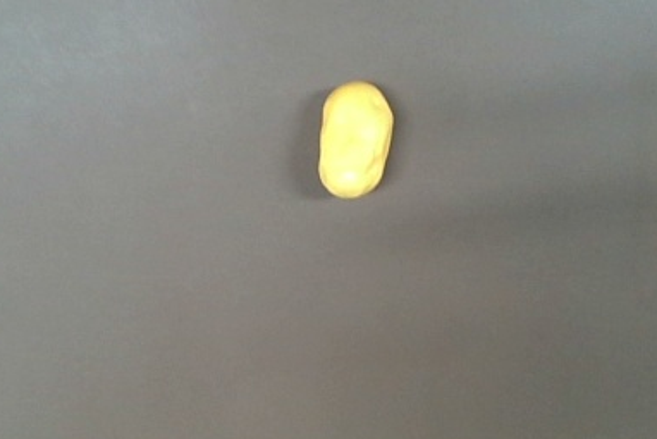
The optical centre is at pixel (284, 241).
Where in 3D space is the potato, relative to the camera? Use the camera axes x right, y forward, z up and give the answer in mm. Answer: 55, 518, 80
